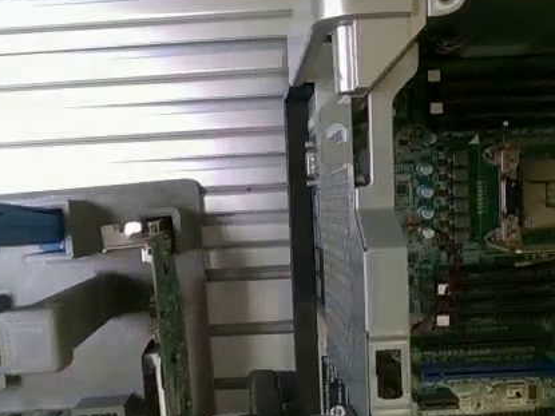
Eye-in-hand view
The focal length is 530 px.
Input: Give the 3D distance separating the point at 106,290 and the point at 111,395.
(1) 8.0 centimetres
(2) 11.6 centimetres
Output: (1) 8.0 centimetres
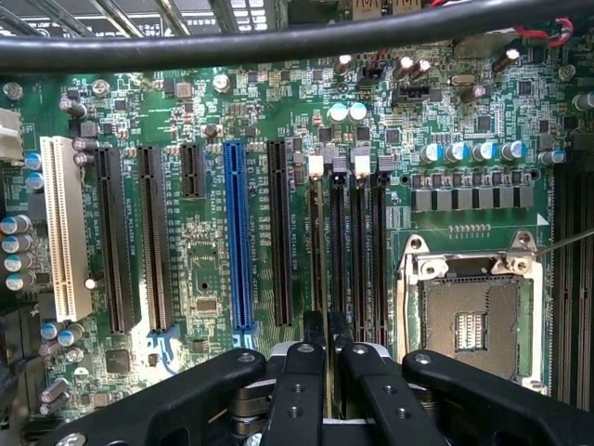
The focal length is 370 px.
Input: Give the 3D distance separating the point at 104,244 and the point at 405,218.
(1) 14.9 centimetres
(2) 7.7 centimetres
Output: (1) 14.9 centimetres
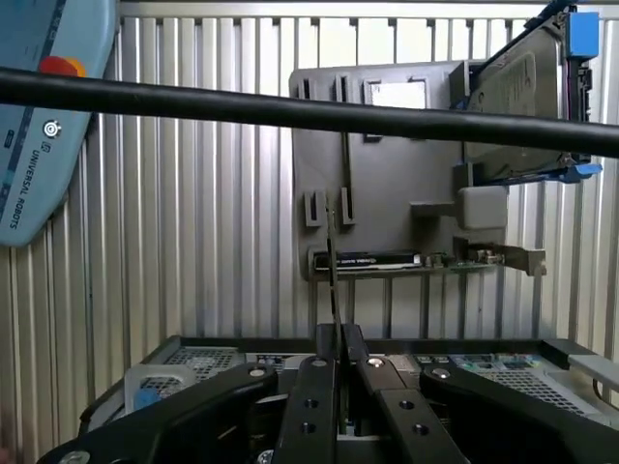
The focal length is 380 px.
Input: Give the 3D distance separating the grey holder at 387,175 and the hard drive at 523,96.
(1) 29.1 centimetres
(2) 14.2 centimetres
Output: (2) 14.2 centimetres
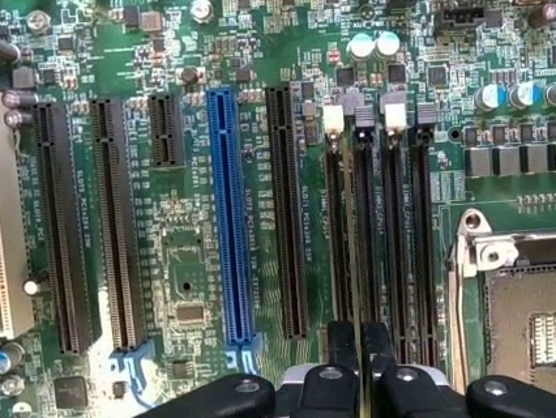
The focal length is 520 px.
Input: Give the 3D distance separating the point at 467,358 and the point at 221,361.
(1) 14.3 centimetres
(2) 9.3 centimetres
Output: (2) 9.3 centimetres
